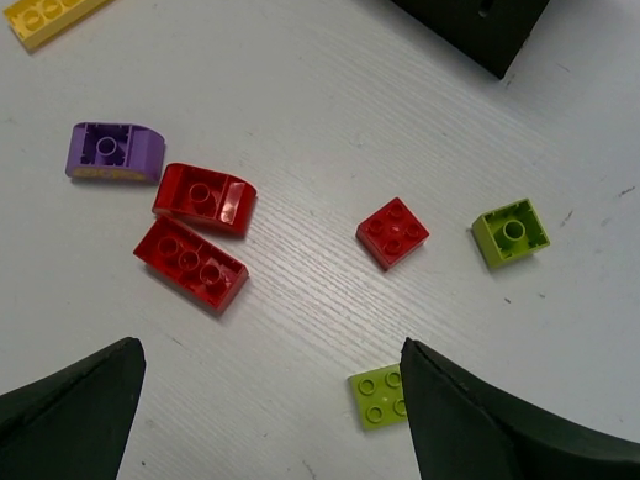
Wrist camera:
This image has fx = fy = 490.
The sideways correction needed to align the end effector with the yellow lego at (37,17) is 7.2 in left.
Along the camera's viewing axis, the yellow lego at (37,17) is 13.8 in out.
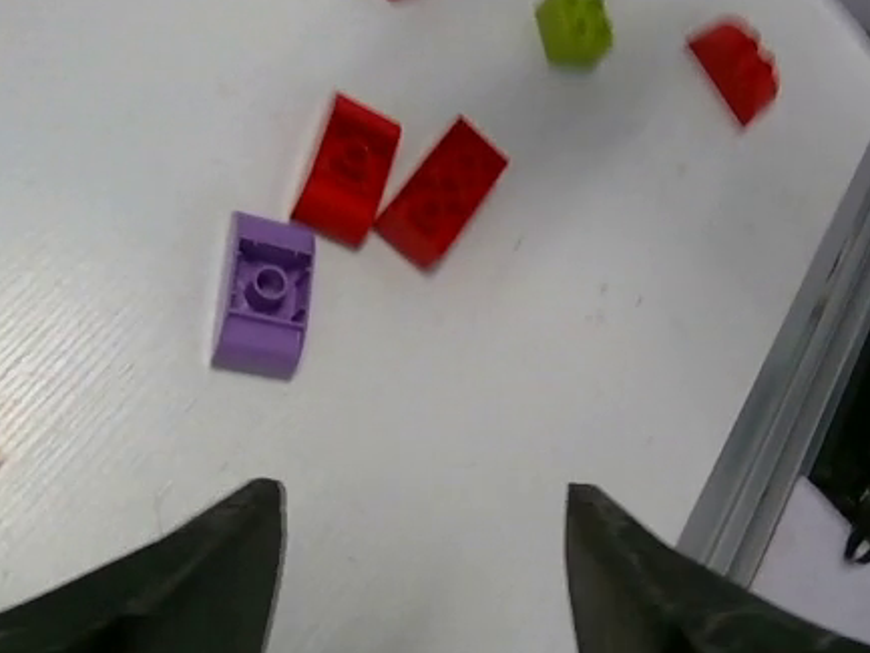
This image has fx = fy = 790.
The sideways correction needed to align the end effector with the purple lego is 2.7 in left.
Along the camera's viewing axis, the purple lego is 12.3 in out.
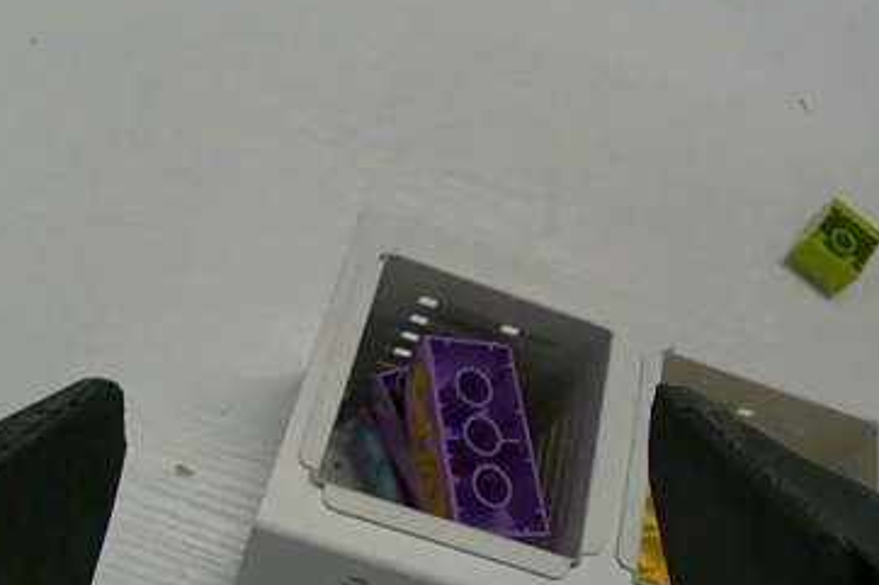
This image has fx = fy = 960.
The sideways correction needed to align the end effector with the lime green lego at (836,248) is 8.5 in right.
Along the camera's viewing axis, the purple lego at (474,467) is 11.2 in out.
